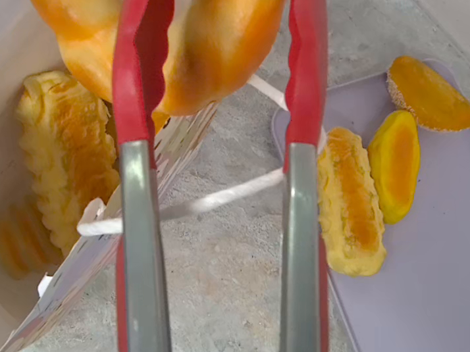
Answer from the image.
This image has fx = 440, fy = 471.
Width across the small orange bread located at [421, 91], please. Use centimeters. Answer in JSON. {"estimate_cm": 5.2}
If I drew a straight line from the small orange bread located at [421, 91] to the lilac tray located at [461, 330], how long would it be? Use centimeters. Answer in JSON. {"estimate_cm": 25.0}
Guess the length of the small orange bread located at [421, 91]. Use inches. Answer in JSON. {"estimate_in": 4.2}
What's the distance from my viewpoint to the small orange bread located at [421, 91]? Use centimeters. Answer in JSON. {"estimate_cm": 50.2}
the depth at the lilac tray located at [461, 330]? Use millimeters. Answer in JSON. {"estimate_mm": 488}
